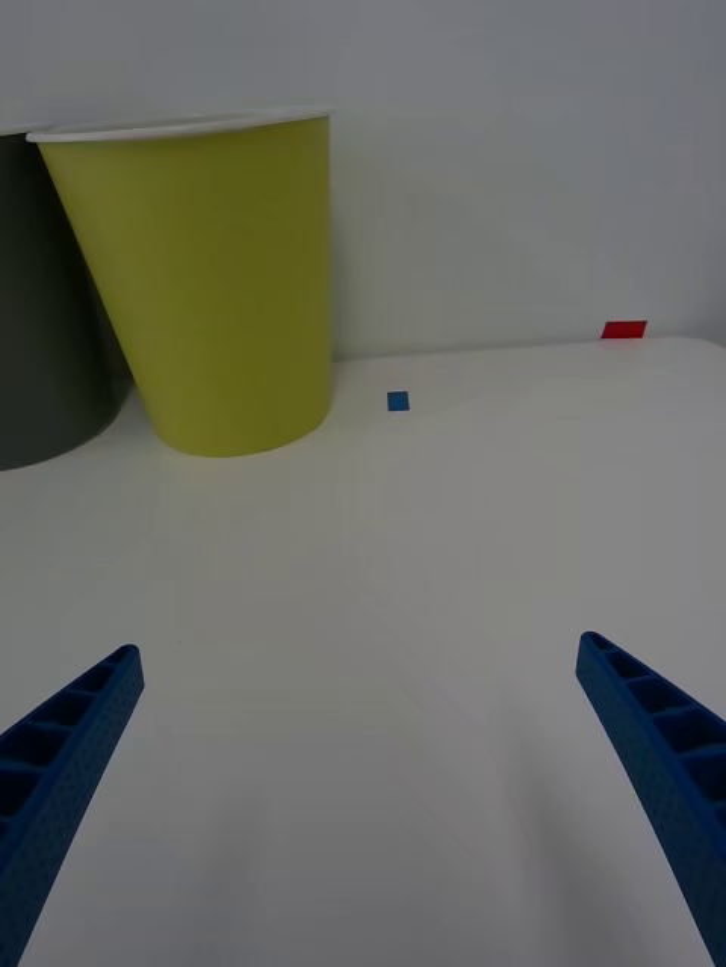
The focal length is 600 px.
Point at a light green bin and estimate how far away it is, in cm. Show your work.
Location: (212, 280)
Endpoints: (178, 127), (203, 456)
Size in the image = √((203 - 178)² + (456 - 127)²) = 330 px
Actual size ≈ 23.4 cm
Distance from the camera = focal length × actual size / size in the image = 600 × 23.4 / 330 = 42.5 cm
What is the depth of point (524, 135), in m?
0.49
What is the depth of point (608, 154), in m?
0.50
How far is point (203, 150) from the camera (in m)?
0.34
